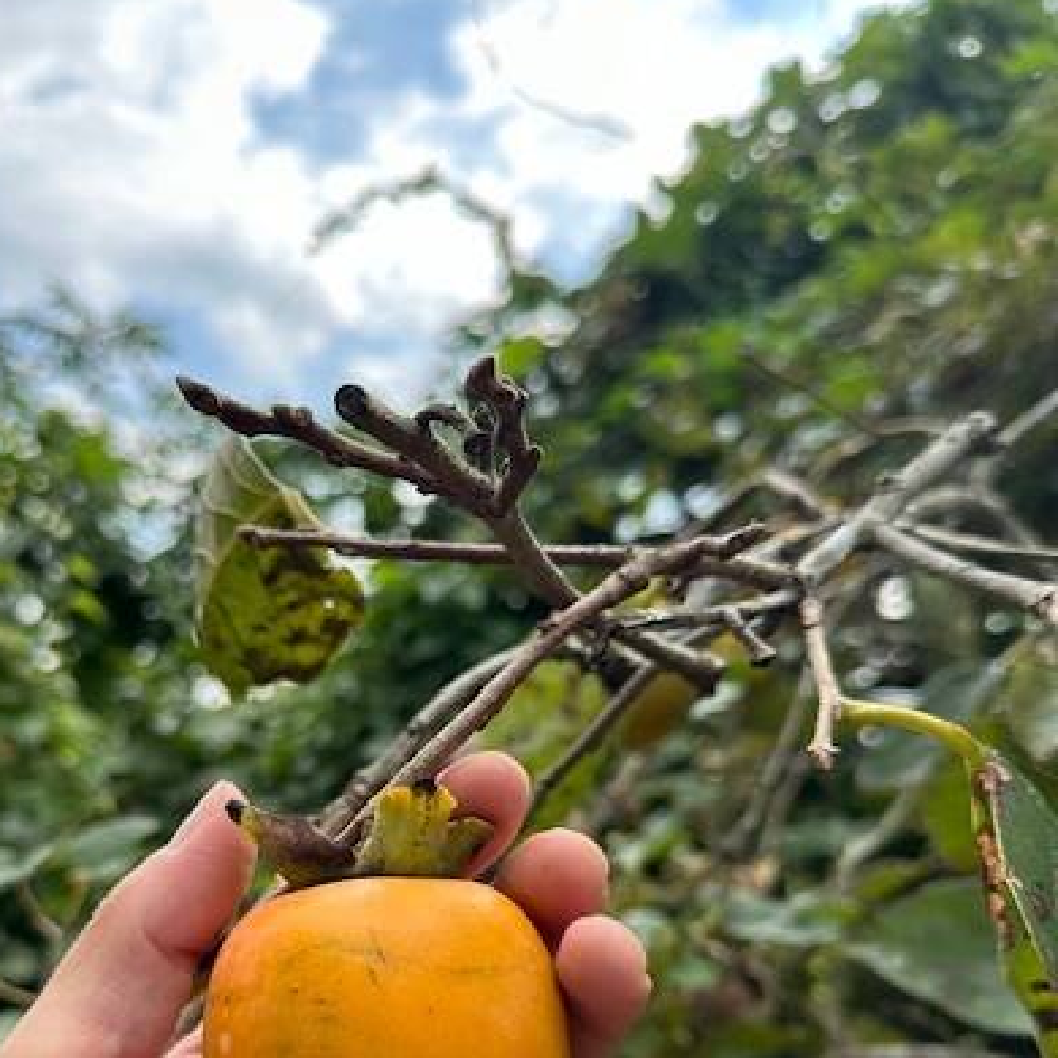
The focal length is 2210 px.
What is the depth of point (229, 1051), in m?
0.398
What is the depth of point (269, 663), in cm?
54.4
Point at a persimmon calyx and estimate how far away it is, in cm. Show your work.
Location: (381, 847)
Endpoints: (259, 845), (492, 831)
Size in pixels = sqrt((492 - 259)^2 + (845 - 831)^2) = 233 px
Physical size ≈ 4.3 cm
Distance from the camera = focal length * physical size / size in pixels = 2210 * 4.3 / 233 = 40.8 cm
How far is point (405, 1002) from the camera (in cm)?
38.6
